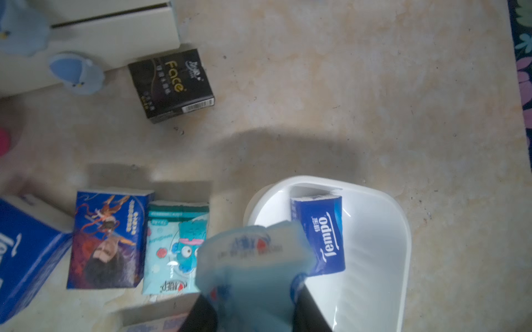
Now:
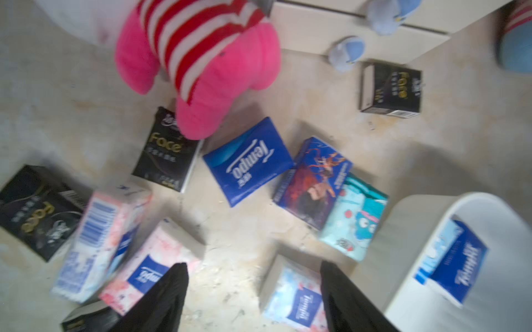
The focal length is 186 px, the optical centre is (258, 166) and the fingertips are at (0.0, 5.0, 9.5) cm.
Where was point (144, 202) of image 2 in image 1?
out of view
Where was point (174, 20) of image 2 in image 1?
out of view
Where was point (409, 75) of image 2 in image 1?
[176, 63]
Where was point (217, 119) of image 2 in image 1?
out of view
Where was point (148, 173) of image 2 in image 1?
out of view
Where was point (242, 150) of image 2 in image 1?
out of view
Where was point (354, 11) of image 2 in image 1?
out of view
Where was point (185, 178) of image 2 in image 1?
out of view
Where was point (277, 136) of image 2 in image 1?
[23, 215]
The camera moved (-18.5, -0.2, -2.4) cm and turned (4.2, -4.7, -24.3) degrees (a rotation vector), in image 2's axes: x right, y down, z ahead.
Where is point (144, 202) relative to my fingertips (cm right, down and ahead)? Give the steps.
In image 1: out of view, so can't triangulate
Depth ~ 17.2 cm
Right of the camera ~ -10.5 cm
Down from the camera ~ 3.1 cm
From the fingertips = (right, down, depth) - fingertips = (-10.5, 3.1, 17.2) - (0.0, 5.0, 9.5) = (-10.5, -1.9, 7.7) cm
Between the fingers? no
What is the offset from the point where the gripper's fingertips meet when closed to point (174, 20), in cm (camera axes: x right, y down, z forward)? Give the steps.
In image 1: out of view, so can't triangulate
Depth ~ 11.0 cm
Right of the camera ~ -4.9 cm
Down from the camera ~ -8.2 cm
From the fingertips = (right, down, depth) - fingertips = (-4.9, -8.2, 11.0) - (0.0, 5.0, 9.5) = (-4.9, -13.2, 1.5) cm
Between the fingers? no
